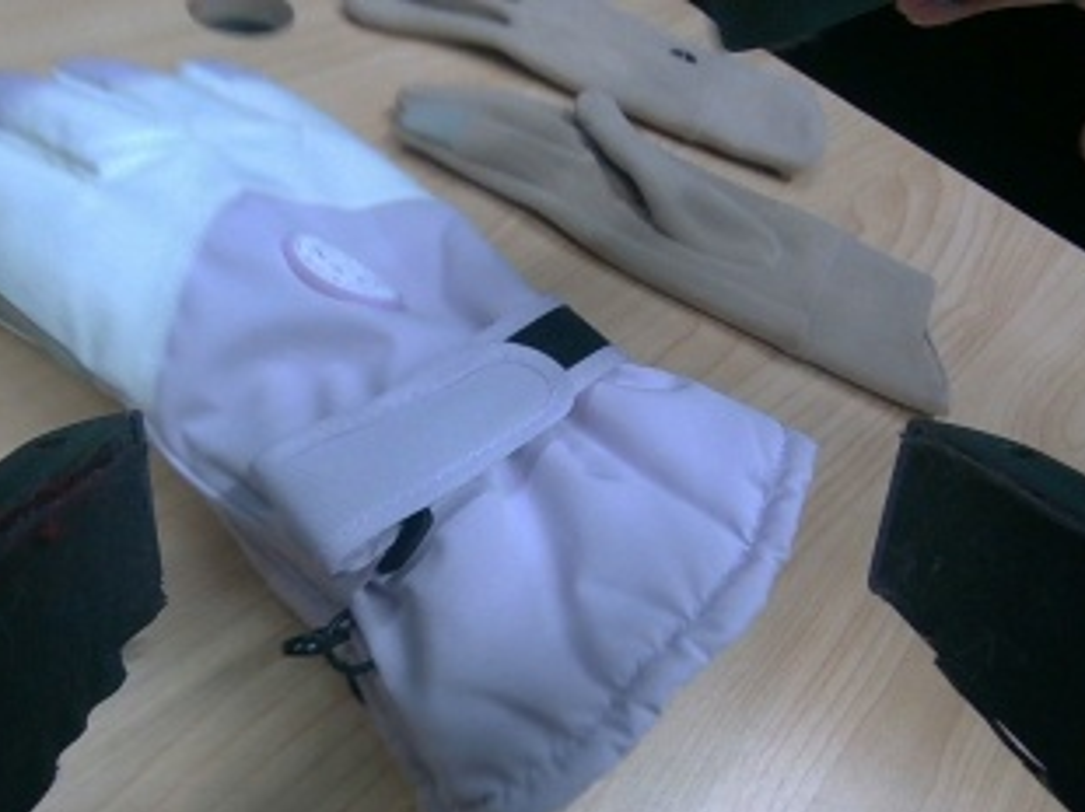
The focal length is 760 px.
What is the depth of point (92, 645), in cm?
7.4
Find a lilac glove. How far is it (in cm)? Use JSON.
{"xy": [509, 505], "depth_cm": 15.1}
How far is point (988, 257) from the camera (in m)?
0.356
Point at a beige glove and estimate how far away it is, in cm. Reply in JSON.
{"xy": [740, 253], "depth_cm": 30.3}
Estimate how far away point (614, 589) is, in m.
0.143
